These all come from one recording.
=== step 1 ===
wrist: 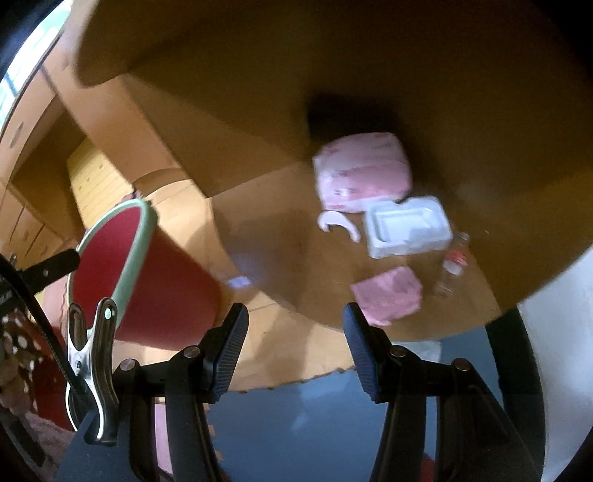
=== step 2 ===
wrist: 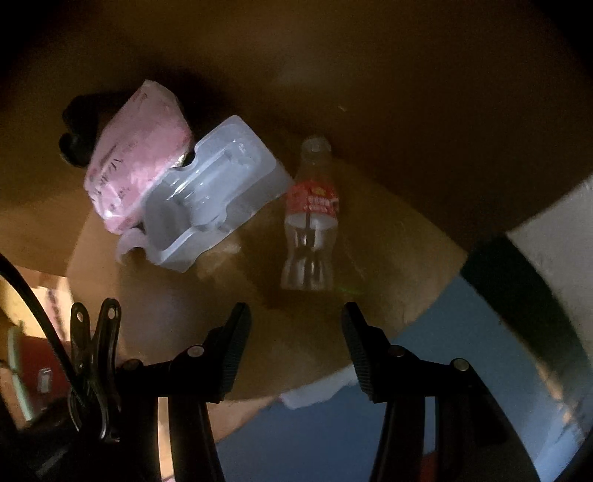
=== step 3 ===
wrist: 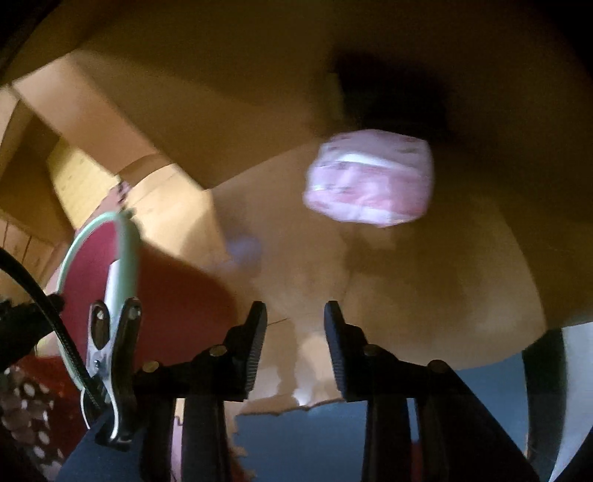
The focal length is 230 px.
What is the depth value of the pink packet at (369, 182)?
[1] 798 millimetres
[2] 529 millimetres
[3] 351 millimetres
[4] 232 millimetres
[4]

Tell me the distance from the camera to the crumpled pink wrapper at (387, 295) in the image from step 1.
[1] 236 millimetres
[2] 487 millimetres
[1]

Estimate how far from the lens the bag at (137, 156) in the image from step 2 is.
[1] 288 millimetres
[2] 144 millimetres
[2]

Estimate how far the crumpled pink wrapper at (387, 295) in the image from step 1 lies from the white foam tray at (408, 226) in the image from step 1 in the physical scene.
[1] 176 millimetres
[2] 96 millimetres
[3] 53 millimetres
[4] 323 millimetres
[2]

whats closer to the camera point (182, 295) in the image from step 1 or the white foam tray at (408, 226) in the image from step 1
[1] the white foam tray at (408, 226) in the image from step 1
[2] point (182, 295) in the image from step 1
[1]

